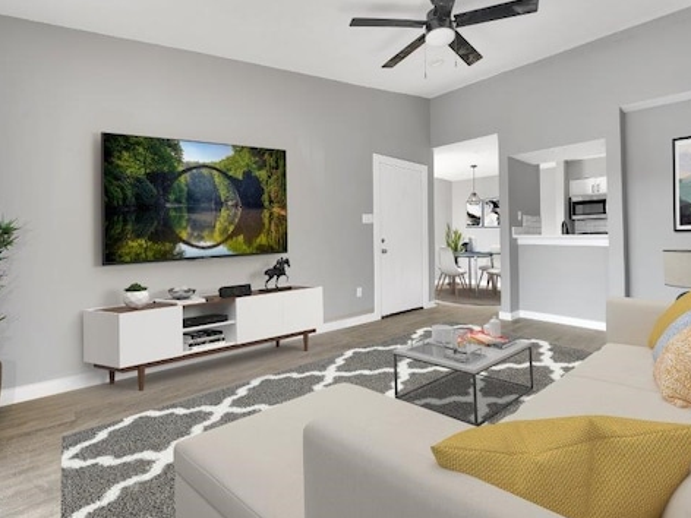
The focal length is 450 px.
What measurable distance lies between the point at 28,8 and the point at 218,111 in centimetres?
149

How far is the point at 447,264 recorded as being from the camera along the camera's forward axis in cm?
763

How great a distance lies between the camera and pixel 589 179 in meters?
7.58

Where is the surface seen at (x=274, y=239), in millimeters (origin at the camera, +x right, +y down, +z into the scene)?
(-697, -197, 4550)

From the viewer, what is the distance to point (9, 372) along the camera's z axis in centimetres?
334

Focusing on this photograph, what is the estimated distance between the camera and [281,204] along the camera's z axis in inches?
182

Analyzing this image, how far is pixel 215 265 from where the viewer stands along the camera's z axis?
4239mm

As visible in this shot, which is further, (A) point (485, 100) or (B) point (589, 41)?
(A) point (485, 100)

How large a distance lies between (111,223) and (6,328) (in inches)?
39.7

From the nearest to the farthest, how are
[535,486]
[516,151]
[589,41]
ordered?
1. [535,486]
2. [589,41]
3. [516,151]

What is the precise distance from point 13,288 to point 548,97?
204 inches

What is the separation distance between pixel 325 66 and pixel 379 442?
4508 millimetres

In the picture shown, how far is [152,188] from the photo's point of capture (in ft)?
12.4

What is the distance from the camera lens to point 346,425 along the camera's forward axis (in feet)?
3.30

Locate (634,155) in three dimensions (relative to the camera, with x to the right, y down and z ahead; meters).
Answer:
(2.91, -1.04, 4.36)

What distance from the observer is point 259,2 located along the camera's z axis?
3471 mm

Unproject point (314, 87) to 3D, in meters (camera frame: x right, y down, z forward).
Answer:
(-0.33, -1.89, 4.97)

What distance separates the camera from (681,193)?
4.01 m

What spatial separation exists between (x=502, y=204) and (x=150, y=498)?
185 inches

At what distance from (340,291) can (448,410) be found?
2.62m

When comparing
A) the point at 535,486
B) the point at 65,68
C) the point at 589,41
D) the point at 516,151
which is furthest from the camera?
the point at 516,151

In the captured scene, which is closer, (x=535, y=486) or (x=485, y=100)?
(x=535, y=486)
